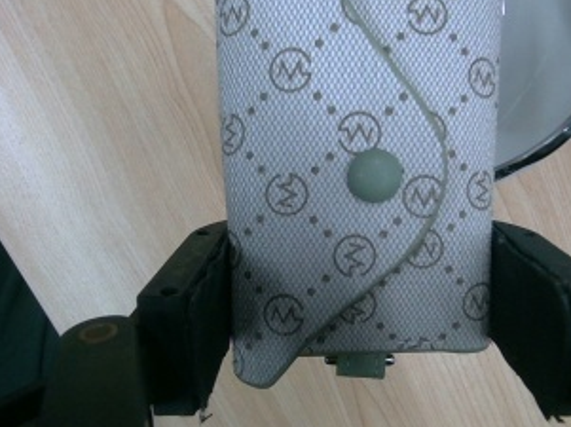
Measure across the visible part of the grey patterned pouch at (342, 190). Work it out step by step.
True span ~ 5.4 cm
Edges: (228, 190), (492, 190)
Span in pixels = 492 - 228 = 264 px
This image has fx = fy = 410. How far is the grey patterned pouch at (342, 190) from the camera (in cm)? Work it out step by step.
Depth = focal length * true span / span in pixels = 410 * 5.4 / 264 = 8.4 cm
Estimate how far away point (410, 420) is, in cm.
25.1
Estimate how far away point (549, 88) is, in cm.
13.4
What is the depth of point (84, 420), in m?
0.05
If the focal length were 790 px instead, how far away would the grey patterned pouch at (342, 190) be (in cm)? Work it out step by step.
Depth = focal length * true span / span in pixels = 790 * 5.4 / 264 = 16.2 cm
